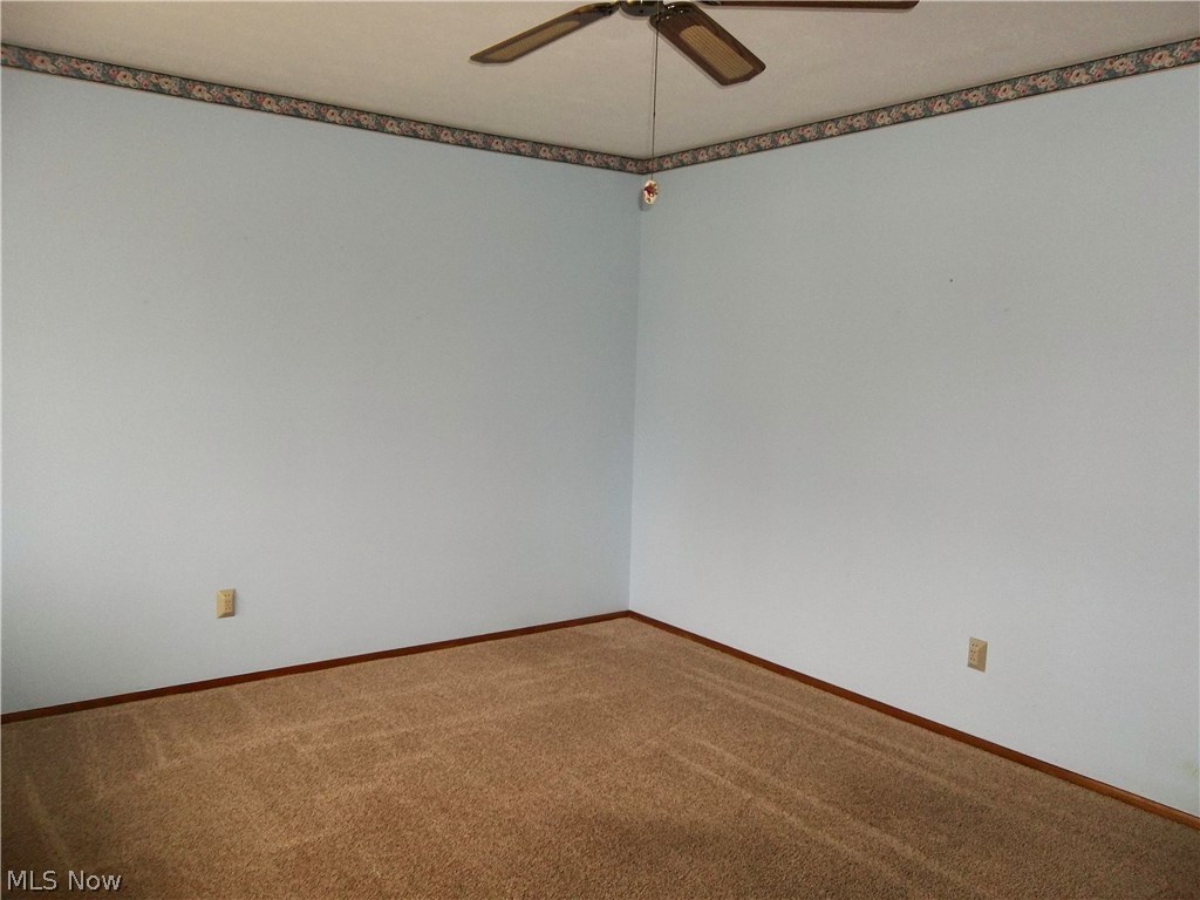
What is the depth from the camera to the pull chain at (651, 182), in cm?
196.3
